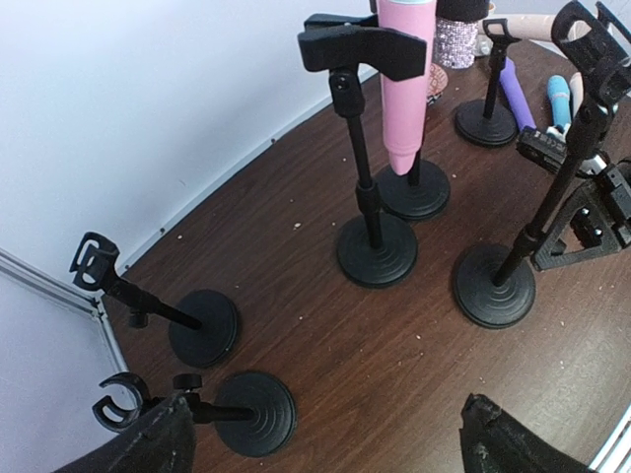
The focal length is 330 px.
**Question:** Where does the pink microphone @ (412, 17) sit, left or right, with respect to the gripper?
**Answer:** Right.

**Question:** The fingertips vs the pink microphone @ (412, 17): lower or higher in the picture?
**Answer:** Lower.

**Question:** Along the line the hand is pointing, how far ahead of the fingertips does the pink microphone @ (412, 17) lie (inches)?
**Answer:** 4.8 in.

